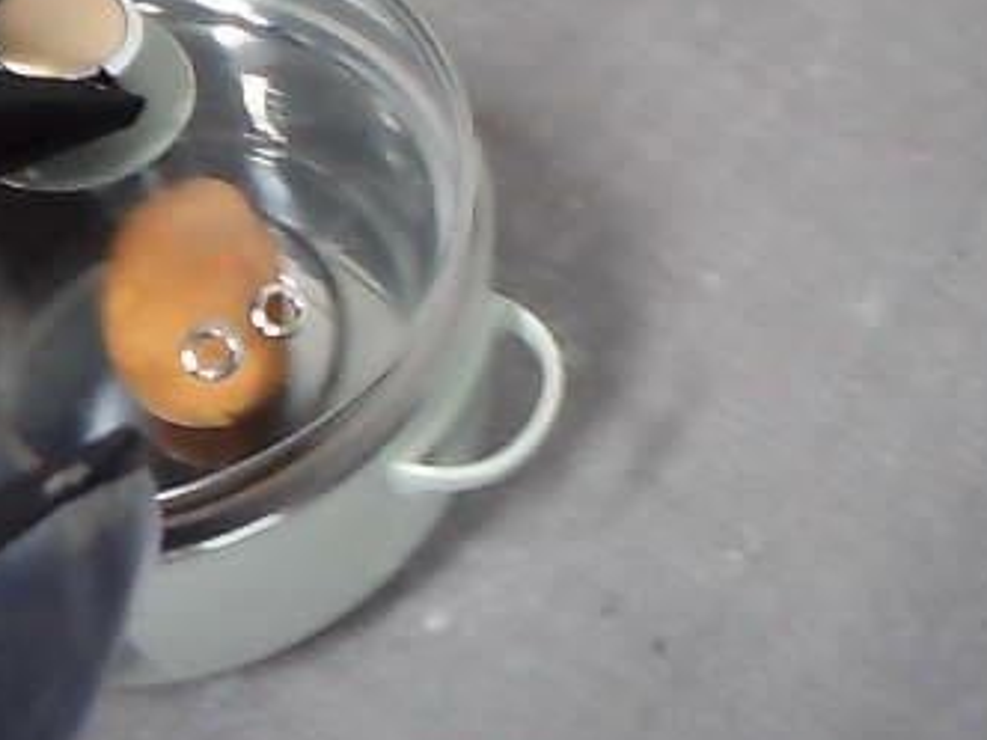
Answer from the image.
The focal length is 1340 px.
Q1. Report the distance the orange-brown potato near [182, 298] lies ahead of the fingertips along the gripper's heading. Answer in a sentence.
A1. That'd be 11.7 inches.

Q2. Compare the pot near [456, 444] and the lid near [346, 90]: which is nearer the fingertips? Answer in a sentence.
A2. Pretty sure it's the pot.

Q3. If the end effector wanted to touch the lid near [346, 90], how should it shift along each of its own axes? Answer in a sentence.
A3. The TCP reaches the lid near [346, 90] after a tool-frame translation of 4.0 inches left, 2.7 inches down and 14.4 inches forward.

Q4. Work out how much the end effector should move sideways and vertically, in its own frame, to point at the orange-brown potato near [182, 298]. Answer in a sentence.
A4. It's 5.9 inches left and 4.8 inches down in the gripper's frame.

